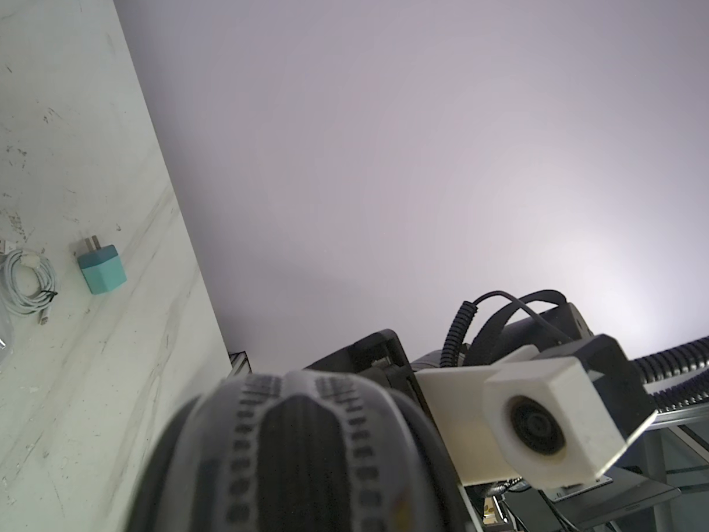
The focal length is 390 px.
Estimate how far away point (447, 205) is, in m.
0.736
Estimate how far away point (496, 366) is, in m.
0.158
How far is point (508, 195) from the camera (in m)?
0.718
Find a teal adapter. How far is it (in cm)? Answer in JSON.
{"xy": [102, 270], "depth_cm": 45.7}
